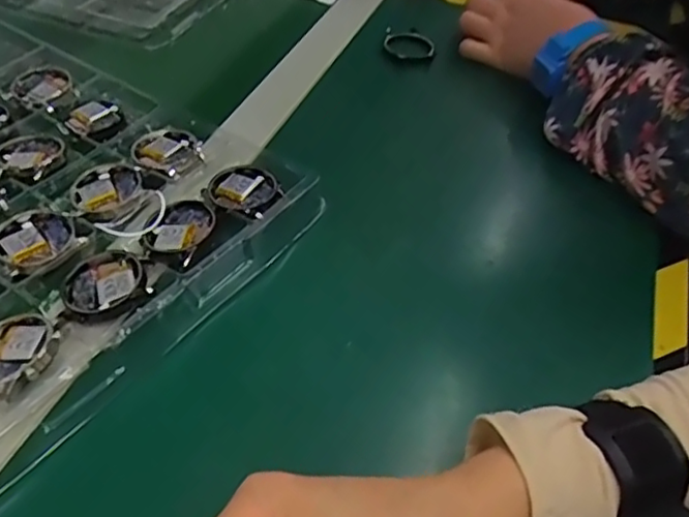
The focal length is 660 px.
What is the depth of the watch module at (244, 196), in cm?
43.4
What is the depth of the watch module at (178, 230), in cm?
40.2
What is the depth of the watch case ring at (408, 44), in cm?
59.5
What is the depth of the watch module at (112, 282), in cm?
36.9
